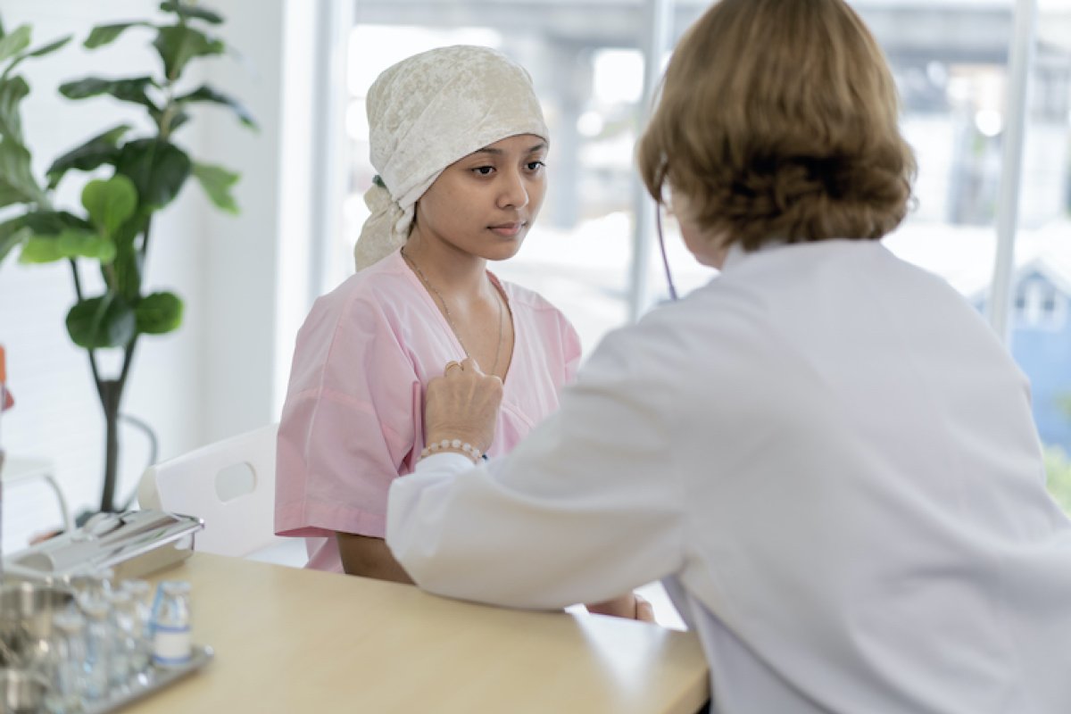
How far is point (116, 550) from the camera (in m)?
2.18
